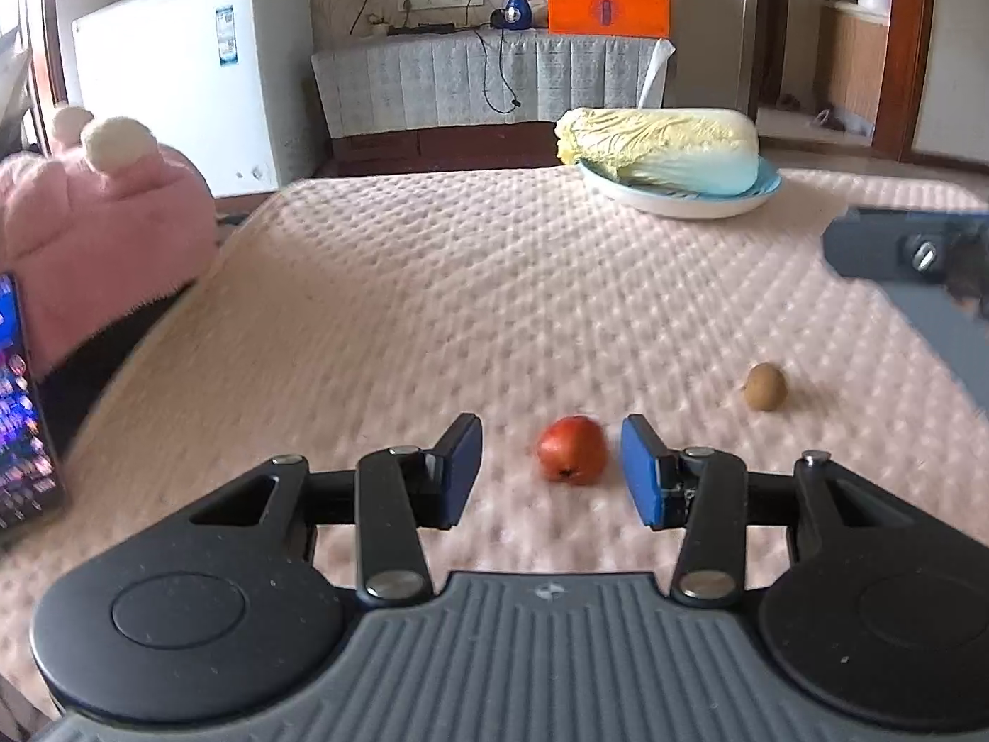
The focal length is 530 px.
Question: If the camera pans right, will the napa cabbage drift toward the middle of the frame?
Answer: Yes

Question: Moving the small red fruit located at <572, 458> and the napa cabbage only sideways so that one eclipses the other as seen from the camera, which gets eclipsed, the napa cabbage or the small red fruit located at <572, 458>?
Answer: The napa cabbage

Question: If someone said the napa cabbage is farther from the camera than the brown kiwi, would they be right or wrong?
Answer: Right

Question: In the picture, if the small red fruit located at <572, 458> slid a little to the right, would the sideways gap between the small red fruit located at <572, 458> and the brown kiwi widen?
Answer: No

